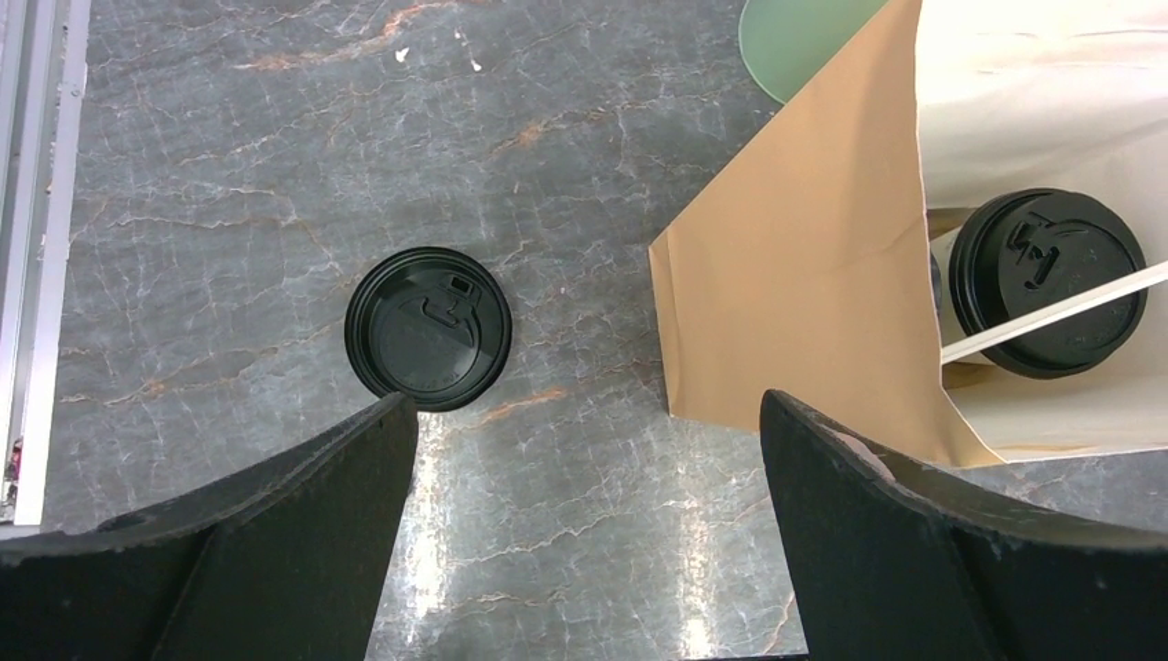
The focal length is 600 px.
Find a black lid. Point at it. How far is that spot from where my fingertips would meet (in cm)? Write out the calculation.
Where the fingertips would meet: at (585, 407), depth ≈ 14.9 cm
Black lid: at (427, 320), depth ≈ 34.1 cm
Forward = object depth − fingertip depth = 34.1 − 14.9 = 19.2 cm
Right of the fingertips ≈ -9.3 cm
Down from the fingertips ≈ -2.6 cm
Distance = √(forward² + right² + down²) = √(19.2² + (-9.3)² + (-2.6)²) = 21.5 cm
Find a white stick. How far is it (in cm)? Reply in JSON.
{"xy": [1121, 288], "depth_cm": 21.0}
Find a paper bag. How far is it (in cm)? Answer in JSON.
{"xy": [792, 289], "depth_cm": 18.1}
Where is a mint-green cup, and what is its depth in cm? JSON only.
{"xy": [792, 30], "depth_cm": 36.0}
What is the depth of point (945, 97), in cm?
19.6
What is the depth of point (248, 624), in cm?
7.6
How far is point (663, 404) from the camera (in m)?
0.381
